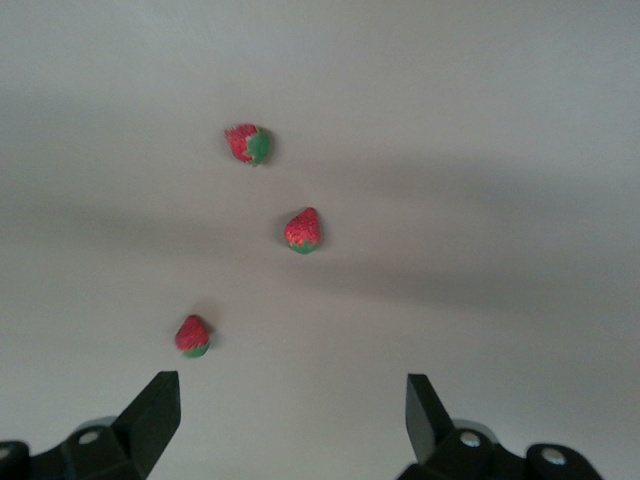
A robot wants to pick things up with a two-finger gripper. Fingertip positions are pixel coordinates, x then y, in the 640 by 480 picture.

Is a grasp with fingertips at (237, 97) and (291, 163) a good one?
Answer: No

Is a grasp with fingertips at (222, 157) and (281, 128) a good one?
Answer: Yes

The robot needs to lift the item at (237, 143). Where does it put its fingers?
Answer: [[232, 111], [270, 171]]

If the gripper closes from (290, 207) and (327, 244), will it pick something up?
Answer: Yes

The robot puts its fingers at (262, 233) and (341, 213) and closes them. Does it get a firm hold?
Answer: Yes

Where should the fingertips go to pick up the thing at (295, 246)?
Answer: [[274, 223], [331, 236]]

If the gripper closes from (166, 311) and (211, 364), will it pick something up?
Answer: Yes

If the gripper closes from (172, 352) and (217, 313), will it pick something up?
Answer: Yes

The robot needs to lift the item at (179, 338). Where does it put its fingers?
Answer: [[173, 312], [220, 355]]

